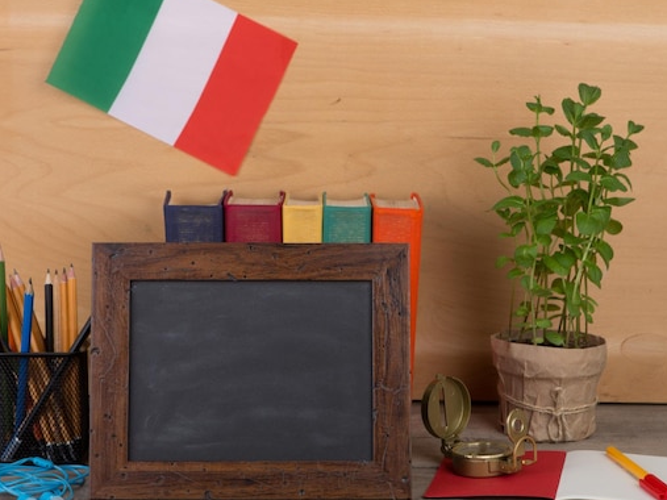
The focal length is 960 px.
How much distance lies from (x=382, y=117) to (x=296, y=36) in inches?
6.2

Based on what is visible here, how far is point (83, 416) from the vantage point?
1021mm

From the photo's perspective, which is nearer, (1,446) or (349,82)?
(1,446)

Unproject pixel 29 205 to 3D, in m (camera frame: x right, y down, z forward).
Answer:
(-0.41, -0.06, 1.29)

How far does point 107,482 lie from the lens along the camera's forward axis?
90 centimetres

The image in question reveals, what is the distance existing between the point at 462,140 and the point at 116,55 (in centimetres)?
47

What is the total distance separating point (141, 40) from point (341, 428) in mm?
625

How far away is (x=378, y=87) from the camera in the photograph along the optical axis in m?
1.28

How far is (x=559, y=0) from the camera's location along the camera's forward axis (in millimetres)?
1283

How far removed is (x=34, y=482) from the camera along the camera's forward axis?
939 millimetres

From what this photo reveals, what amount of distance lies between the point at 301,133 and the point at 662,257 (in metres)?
0.52

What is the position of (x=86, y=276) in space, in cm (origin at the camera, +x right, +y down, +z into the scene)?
(-34, 4, 130)

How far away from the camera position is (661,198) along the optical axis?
1.30 m

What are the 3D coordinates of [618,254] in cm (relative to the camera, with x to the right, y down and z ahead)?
(39, 1, 131)

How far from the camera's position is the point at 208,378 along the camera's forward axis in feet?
3.06

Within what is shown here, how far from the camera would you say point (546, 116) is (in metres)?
1.28

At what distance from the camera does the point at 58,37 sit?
4.17 ft

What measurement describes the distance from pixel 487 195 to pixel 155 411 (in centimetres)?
58

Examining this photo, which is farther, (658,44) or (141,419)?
(658,44)

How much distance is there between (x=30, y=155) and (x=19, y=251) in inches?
5.2

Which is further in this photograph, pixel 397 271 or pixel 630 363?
pixel 630 363
